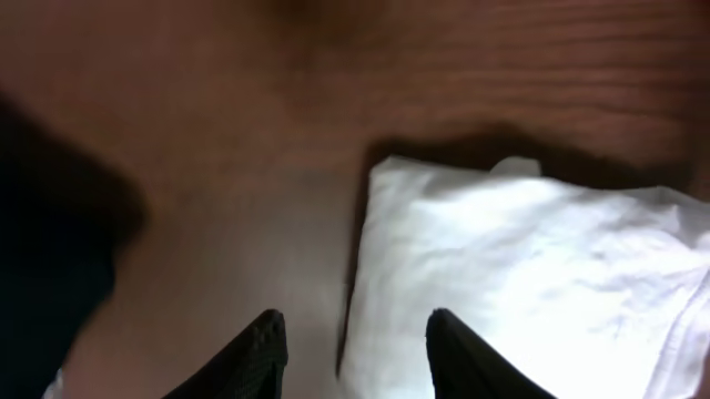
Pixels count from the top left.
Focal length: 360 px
How far must the arm move sideways so the gripper is aligned with the shirt at pixel (533, 276)?
(a) left 0.096 metres
(b) right 0.096 metres
b

remaining TCP advance to the shirt at pixel (533, 276)?
(a) 0.025 metres
(b) 0.013 metres
(c) 0.046 metres
(d) 0.087 metres
d

